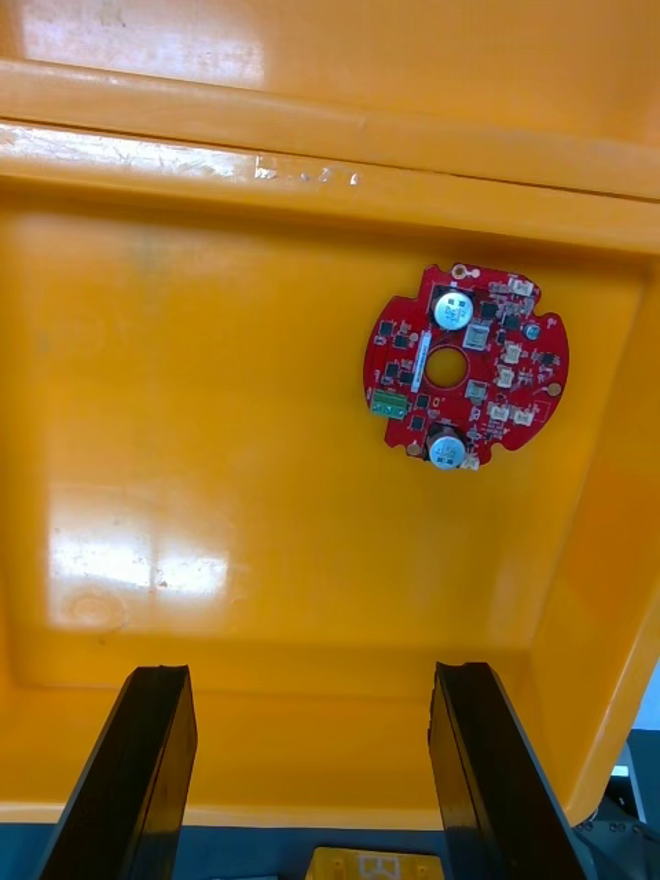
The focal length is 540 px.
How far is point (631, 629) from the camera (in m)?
0.24
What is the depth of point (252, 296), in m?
0.24
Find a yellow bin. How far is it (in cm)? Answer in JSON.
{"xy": [195, 264], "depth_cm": 23.2}
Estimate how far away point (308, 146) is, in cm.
16.1
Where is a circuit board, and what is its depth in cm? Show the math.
Position in the image: (514, 367)
Opposite edges: (448, 467), (483, 268)
Span in pixels = √((483 - 448)² + (467 - 268)²) = 202 px
Real span ≈ 8.8 cm
Depth = focal length · real span / span in pixels = 540 · 8.8 / 202 = 23.5 cm
